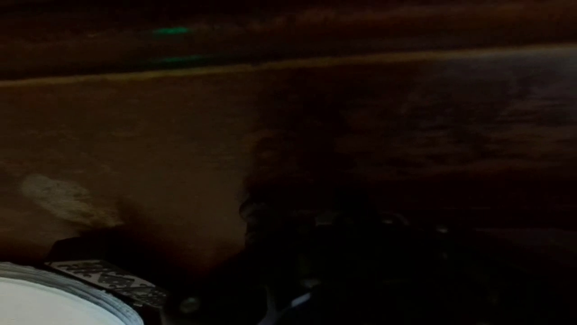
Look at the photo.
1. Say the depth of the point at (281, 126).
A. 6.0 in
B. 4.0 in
A
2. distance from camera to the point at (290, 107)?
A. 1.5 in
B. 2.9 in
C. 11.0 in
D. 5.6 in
D
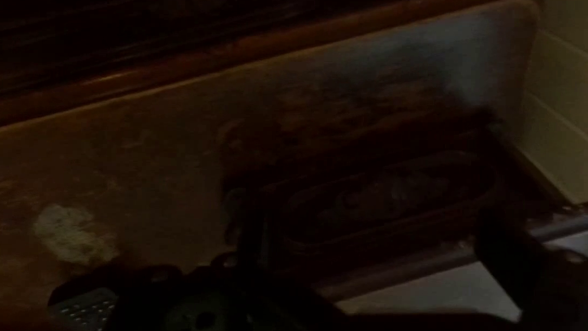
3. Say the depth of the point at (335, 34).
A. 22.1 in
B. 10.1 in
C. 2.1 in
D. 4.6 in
B
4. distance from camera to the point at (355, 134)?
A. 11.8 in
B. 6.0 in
A
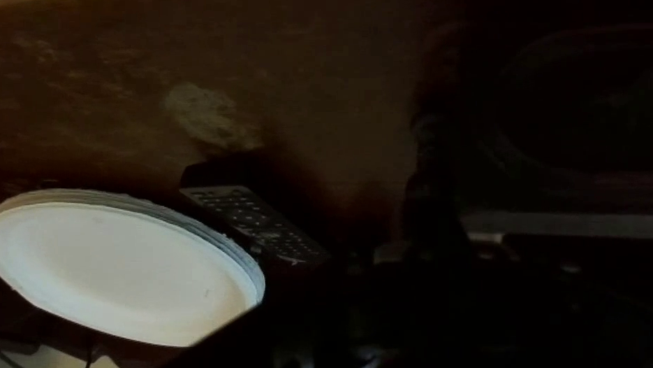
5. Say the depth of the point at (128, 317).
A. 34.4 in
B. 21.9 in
B
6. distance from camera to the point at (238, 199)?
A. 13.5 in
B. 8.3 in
A
